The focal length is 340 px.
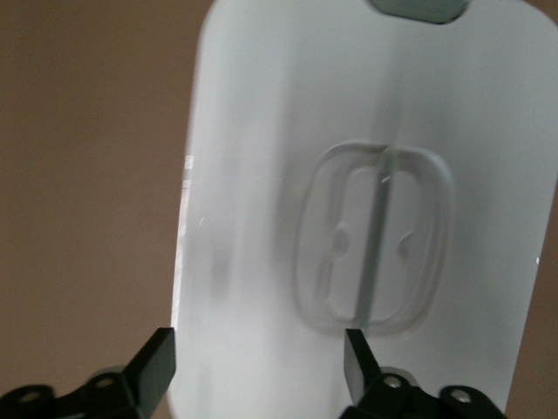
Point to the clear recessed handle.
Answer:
[375, 244]

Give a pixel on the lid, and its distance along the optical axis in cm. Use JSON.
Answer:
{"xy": [261, 174], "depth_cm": 21.6}

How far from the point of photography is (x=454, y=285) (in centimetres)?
23.9

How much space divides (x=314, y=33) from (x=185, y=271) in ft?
0.556

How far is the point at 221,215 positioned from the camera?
0.216 meters

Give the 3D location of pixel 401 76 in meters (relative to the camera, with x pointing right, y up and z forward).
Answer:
(0.077, 0.088, 0.217)

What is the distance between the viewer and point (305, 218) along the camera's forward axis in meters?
0.223

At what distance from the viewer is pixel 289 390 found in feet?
0.771

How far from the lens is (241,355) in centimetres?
22.8

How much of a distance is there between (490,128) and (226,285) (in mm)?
206

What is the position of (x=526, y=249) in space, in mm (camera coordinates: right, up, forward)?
(177, -26, 243)

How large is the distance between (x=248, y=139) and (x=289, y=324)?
4.95 inches

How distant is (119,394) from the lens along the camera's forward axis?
0.334ft

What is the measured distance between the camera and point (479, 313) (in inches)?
9.65

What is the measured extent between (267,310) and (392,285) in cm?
8.9

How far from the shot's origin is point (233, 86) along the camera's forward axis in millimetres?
208
